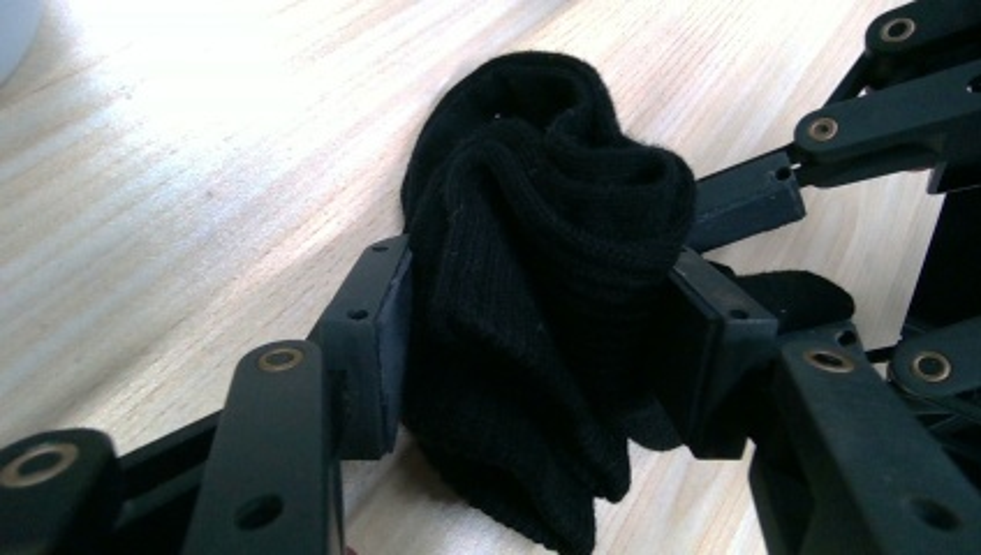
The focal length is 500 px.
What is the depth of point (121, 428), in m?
0.083
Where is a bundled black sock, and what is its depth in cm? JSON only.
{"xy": [547, 204], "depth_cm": 8.0}
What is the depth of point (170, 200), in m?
0.092
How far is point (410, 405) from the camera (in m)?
0.086
